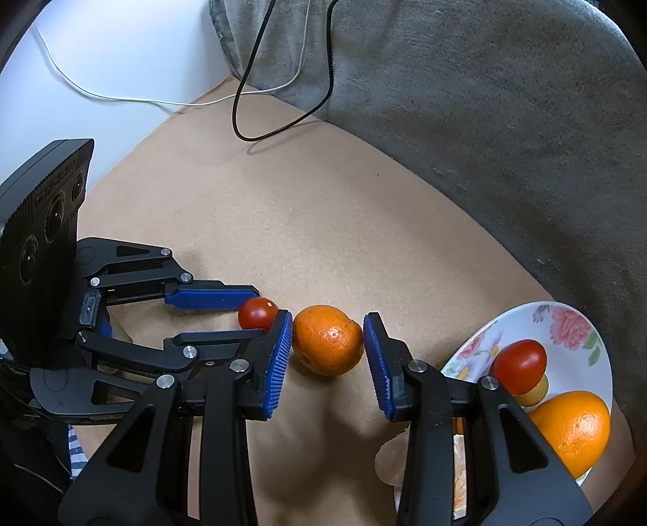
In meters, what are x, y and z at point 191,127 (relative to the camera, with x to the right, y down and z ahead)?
(-0.183, -0.175, 0.273)

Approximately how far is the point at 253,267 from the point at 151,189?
0.176 m

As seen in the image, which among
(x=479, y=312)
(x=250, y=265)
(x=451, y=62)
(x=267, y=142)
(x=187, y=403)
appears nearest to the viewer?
(x=187, y=403)

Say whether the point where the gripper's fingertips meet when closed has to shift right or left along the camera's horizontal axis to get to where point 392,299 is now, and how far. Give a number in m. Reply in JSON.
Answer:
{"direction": "right", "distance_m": 0.042}

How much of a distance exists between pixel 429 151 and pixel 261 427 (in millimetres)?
226

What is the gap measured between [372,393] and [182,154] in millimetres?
306

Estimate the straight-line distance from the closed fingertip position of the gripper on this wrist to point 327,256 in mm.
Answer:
55

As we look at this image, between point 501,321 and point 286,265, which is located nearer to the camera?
point 501,321

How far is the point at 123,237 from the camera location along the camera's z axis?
19.9 centimetres

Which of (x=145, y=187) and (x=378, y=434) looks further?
(x=145, y=187)

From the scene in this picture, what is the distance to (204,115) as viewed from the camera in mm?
283

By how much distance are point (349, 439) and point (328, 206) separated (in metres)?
0.164

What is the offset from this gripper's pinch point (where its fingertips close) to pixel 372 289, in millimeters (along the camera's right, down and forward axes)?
(29, -15, 28)

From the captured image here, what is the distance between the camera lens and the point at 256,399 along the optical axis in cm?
6.7

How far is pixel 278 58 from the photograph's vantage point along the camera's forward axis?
0.218 metres

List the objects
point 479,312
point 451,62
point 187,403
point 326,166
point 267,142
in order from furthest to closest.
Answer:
point 267,142 > point 326,166 > point 479,312 > point 451,62 > point 187,403

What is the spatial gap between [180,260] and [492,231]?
0.252 m

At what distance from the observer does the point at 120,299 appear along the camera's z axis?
4.39 inches

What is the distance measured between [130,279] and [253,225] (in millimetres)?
102

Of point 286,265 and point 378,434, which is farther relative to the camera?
point 286,265

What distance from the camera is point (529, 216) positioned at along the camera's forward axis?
12.5 cm

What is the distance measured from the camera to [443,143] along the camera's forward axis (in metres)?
0.151

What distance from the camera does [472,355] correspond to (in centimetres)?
10.9

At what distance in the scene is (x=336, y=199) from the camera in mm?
192

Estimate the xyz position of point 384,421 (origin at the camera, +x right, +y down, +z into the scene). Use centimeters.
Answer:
(3.5, 9.8, 12.0)

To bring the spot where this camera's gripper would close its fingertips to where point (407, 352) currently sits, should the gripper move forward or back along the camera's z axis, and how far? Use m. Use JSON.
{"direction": "back", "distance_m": 0.041}

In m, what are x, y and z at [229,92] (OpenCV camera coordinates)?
(-0.148, -0.252, 0.305)
